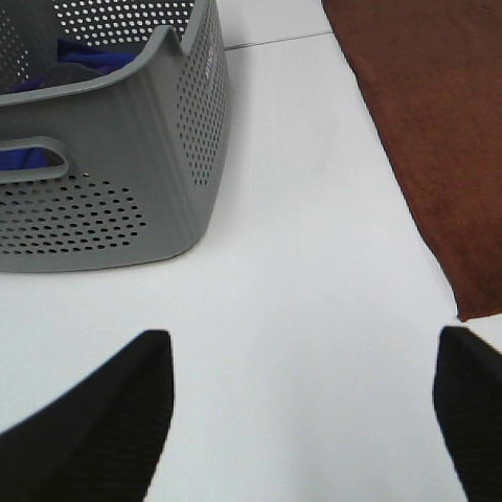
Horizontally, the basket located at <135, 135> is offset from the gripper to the left.
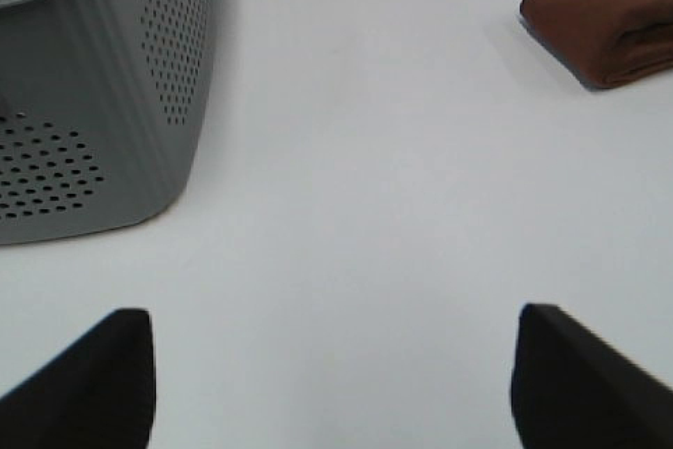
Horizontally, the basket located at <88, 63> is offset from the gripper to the left.
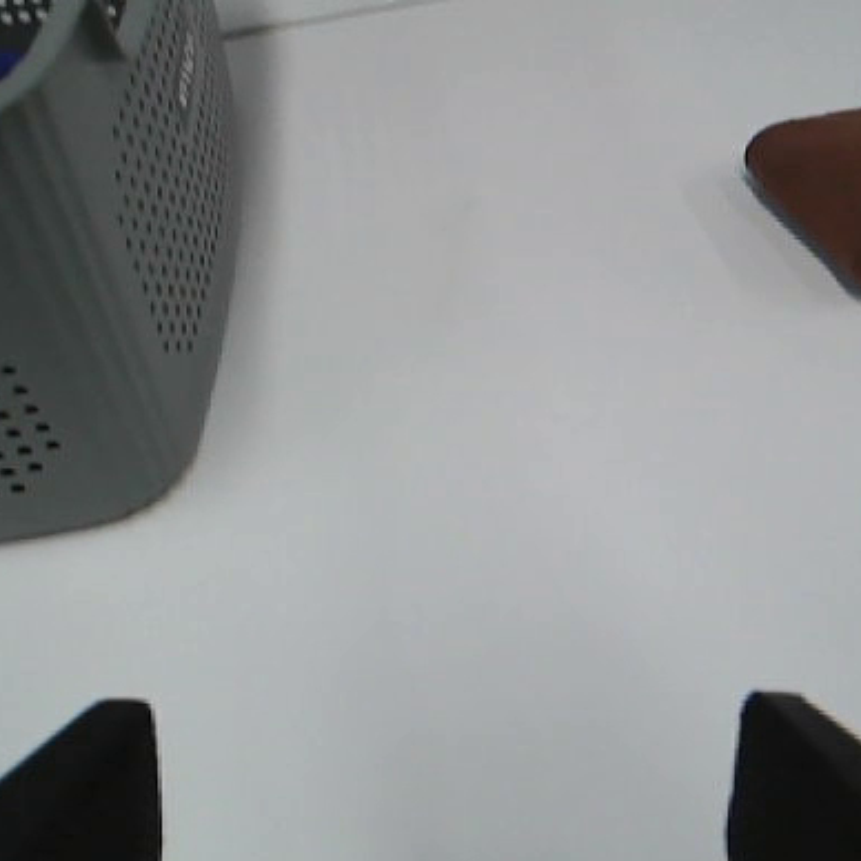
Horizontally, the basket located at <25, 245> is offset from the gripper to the left.
